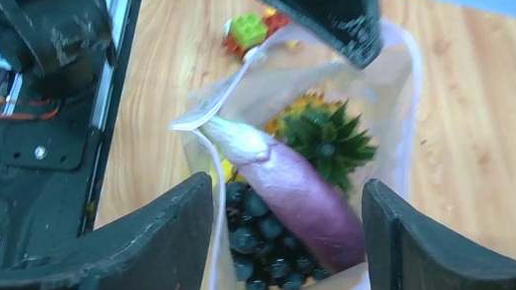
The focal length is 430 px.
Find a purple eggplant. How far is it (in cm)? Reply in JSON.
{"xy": [309, 205], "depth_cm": 24.8}
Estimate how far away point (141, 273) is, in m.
0.086
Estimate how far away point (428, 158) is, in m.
0.547
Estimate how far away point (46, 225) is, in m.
0.385
